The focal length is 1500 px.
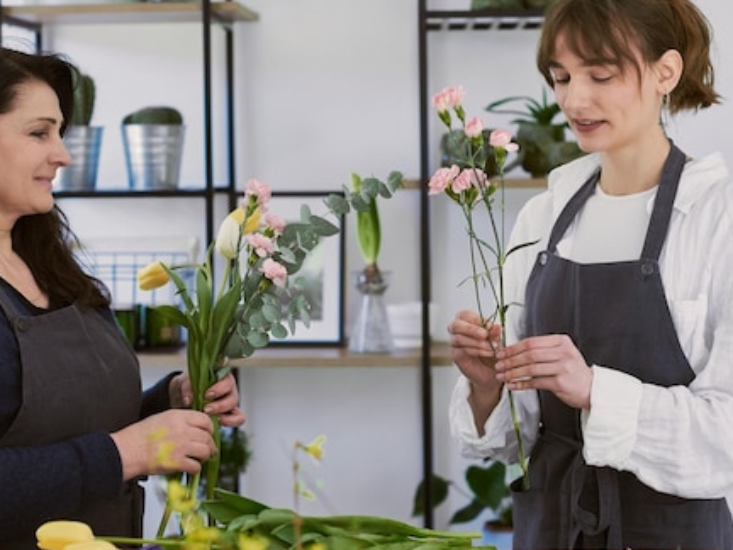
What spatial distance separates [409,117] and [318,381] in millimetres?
818

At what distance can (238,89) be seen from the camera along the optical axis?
4.39m

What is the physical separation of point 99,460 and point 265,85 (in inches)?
91.9

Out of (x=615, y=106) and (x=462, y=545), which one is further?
(x=615, y=106)

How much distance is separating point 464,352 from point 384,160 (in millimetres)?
1904

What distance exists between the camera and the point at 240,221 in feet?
7.44

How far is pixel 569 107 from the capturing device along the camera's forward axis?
98.1 inches

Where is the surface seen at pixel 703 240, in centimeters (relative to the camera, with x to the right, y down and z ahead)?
(55, -6, 246)

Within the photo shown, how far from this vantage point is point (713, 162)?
2.56 meters

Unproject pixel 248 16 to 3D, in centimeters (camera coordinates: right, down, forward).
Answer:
(-33, -73, 422)

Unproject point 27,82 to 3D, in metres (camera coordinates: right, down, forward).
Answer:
(-0.56, -0.32, 2.44)

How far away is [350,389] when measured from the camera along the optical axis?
4.43 meters

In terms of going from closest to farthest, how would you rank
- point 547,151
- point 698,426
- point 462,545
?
1. point 462,545
2. point 698,426
3. point 547,151

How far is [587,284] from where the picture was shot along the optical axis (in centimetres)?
256

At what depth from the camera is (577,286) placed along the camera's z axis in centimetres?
257

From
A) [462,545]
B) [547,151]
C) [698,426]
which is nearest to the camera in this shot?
[462,545]

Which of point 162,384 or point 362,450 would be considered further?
point 362,450

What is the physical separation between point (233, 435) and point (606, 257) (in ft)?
6.03

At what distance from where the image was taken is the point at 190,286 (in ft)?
13.8

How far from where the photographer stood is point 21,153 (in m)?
2.40

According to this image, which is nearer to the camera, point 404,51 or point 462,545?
point 462,545

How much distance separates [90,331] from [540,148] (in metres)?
1.80

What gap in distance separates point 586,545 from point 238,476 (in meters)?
1.84
